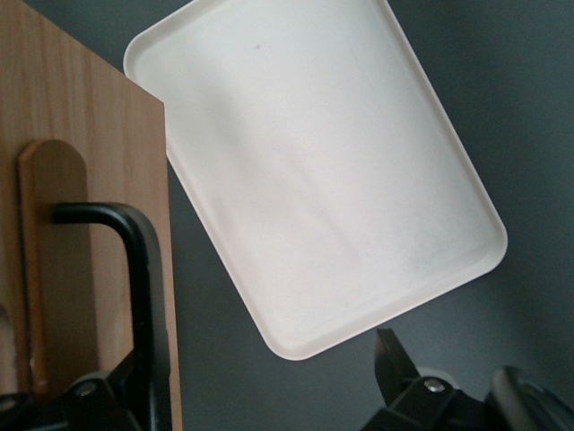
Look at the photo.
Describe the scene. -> A shallow white tray with rounded corners lies at an angle on a dark grey-green surface, with nothing in it. On the left is a light wooden panel with a curved black handle mounted on it. Black gripper parts show along the bottom edge.
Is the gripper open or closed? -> It looks open.
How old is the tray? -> The photo doesn't show the tray's age, so I can't tell.
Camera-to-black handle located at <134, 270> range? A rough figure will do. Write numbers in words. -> eleven centimetres
